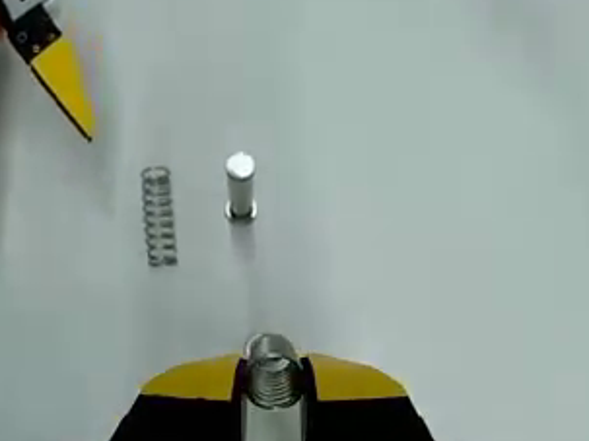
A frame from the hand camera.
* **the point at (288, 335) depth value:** 8.0 inches
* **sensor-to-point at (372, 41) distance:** 10.7 inches
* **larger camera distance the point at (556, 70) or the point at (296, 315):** the point at (556, 70)
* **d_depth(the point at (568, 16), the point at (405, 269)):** 4.0 inches
